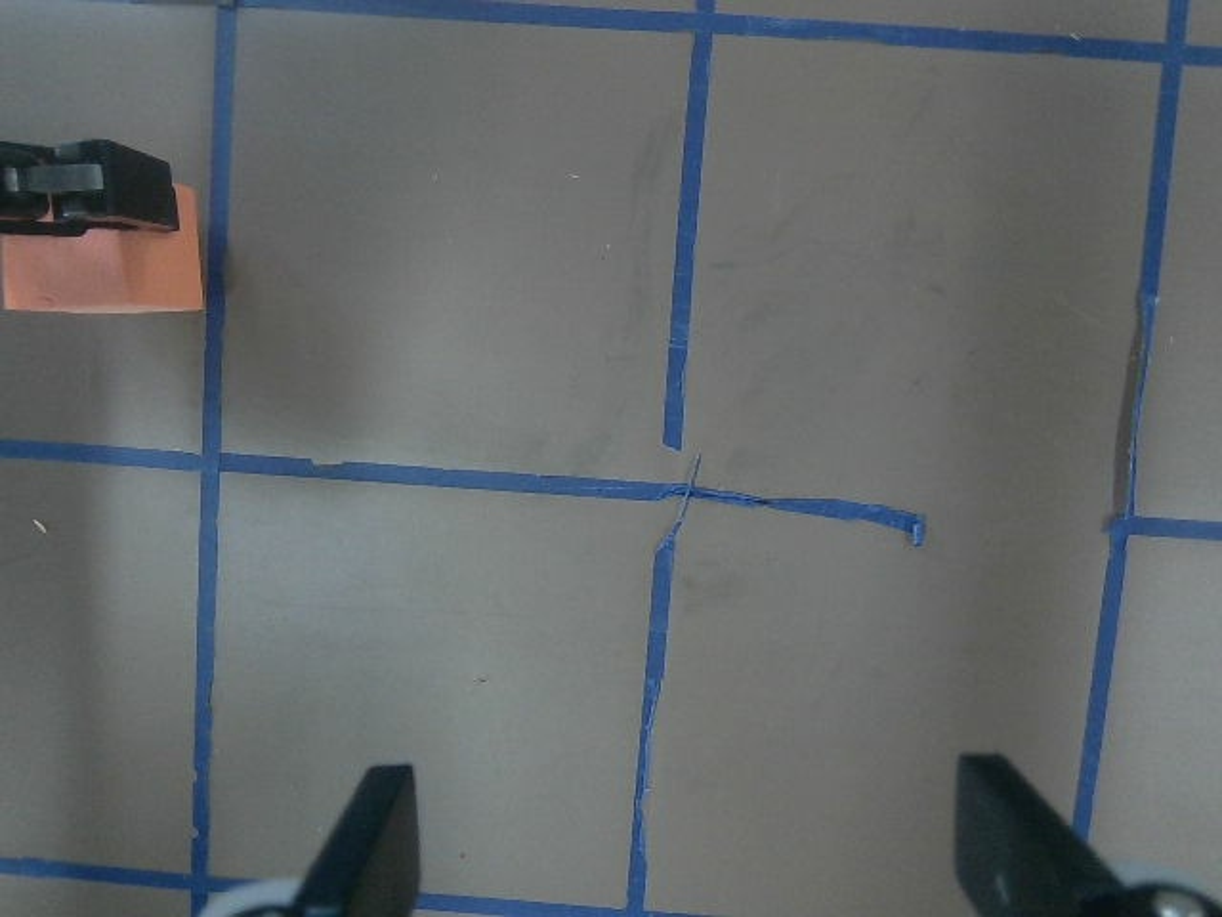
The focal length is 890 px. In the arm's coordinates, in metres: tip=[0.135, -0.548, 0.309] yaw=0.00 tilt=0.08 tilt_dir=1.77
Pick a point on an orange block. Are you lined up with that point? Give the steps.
Orange block: pixel (104, 268)
Where the gripper would land: (652, 553)
Error right in the picture ≈ -0.240 m
Error up in the picture ≈ 0.142 m
Picture right, in the arm's axes = (cos(yaw), sin(yaw)) = (cos(0.00), sin(0.00)) = (1.000, 0.000)
Picture up, in the arm's axes = (-sin(yaw), cos(yaw)) = (0.000, 1.000)
Move = error right · picture right + error up · picture up = -0.240 · (1.000, 0.000) + 0.142 · (0.000, 1.000) = (-0.240, 0.142) m
Target = tip + move = (0.135, -0.548) + (-0.240, 0.142) = (-0.105, -0.406) m
Length of the move = √((-0.240)² + 0.142²) = 0.279 m
Lined up (within 0.02 m)? 0.279 ≥ 0.02, so no
